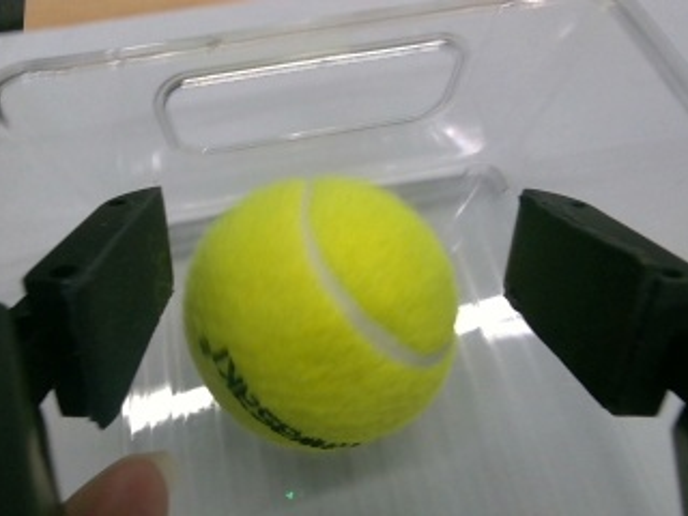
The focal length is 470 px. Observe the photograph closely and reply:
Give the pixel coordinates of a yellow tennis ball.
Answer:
[319, 312]

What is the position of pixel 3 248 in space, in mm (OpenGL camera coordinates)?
(-125, 4, -161)

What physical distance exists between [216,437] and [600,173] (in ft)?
0.580

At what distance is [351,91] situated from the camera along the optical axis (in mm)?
208

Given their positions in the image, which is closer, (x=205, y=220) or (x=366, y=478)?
(x=366, y=478)

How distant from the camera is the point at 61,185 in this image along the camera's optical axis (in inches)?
6.80

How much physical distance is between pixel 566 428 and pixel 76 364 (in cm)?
14.1

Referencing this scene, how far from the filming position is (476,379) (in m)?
0.155

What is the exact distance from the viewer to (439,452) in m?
0.144

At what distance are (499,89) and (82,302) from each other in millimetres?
197

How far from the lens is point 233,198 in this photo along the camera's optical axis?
0.180 meters

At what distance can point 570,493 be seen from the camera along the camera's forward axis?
0.140 m

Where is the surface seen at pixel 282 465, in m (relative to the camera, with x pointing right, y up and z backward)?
(-0.019, -0.062, -0.139)

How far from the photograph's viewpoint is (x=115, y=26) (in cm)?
21.7

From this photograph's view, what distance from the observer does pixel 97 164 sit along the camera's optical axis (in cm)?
17.9

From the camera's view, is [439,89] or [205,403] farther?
[439,89]

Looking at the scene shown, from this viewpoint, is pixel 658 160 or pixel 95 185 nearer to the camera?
pixel 95 185

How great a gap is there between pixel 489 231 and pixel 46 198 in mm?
169
